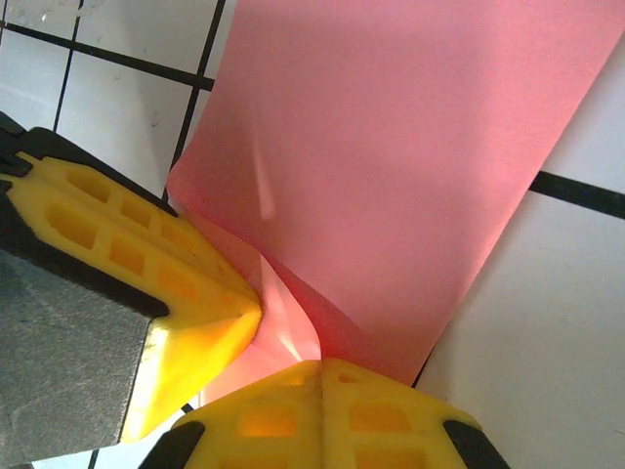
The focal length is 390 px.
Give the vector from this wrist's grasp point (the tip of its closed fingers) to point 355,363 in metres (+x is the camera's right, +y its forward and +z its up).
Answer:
(0.008, -0.001, 0.005)

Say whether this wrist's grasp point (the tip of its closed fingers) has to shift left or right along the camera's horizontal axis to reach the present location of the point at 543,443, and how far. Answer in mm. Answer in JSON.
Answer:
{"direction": "right", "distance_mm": 40}

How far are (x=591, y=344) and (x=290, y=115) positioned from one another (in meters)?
0.085

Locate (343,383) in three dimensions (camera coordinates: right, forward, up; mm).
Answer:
(6, 77, -29)

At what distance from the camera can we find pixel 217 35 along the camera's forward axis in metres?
0.123

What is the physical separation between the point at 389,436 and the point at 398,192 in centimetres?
5.0

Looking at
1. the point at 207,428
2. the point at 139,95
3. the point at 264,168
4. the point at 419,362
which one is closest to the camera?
the point at 207,428

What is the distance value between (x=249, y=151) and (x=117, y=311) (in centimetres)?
6.2

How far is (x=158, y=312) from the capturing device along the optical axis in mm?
71

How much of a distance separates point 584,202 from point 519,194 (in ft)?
0.035

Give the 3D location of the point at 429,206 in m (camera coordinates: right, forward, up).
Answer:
(0.025, 0.083, 0.007)

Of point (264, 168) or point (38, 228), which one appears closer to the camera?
point (38, 228)

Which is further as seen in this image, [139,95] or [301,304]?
[139,95]

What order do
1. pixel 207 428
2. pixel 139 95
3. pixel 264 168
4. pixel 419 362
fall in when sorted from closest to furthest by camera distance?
pixel 207 428
pixel 419 362
pixel 264 168
pixel 139 95

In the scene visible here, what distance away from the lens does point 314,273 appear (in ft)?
0.324

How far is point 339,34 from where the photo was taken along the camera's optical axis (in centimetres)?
9.7

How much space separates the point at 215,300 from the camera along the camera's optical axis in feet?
0.290

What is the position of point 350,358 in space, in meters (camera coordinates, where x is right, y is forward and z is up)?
(0.009, 0.092, -0.029)

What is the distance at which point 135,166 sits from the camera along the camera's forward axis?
14.7cm

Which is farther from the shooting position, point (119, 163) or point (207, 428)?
point (119, 163)

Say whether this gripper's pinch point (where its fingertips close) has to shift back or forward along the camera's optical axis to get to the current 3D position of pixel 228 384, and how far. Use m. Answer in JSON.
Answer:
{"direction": "forward", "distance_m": 0.021}

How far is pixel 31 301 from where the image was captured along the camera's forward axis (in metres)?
0.061

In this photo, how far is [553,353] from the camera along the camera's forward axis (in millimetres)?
69

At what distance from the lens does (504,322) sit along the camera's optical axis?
74mm

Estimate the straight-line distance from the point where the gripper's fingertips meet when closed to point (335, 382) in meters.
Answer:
0.017

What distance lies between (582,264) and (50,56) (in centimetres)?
24.1

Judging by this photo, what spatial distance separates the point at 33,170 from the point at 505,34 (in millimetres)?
98
